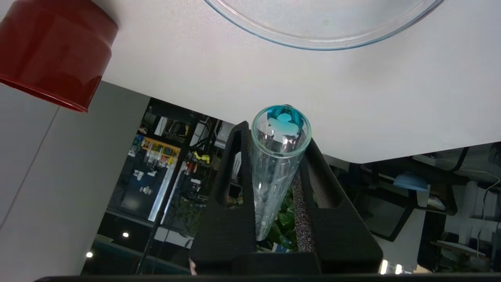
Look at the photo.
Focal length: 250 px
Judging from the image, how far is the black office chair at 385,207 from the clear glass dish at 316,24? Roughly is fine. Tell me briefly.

Somewhere around 233 centimetres.

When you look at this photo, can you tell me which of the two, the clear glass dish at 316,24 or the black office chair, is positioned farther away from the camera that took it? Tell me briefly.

Farther: the black office chair

